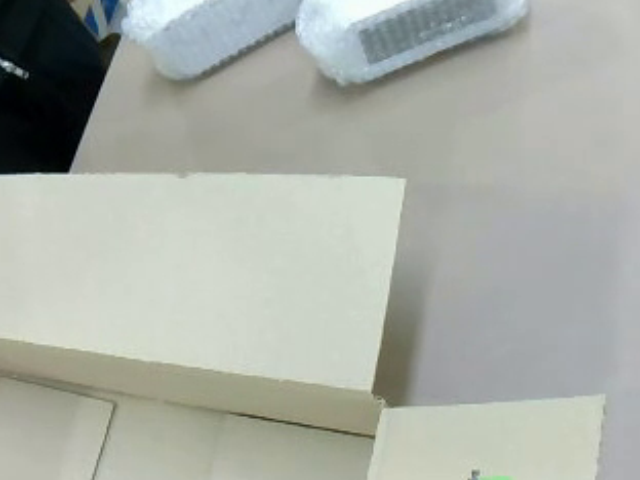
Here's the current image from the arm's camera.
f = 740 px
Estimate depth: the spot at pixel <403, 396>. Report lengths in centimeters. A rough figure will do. Approximately 47 centimeters
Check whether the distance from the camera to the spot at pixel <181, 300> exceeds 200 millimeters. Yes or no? Yes
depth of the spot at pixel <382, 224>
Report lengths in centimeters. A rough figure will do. Approximately 40 centimeters
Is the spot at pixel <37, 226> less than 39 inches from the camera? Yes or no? Yes
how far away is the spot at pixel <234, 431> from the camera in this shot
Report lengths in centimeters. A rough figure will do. Approximately 48 centimeters
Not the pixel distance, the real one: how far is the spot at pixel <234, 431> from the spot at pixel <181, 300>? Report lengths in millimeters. Approximately 116 millimeters
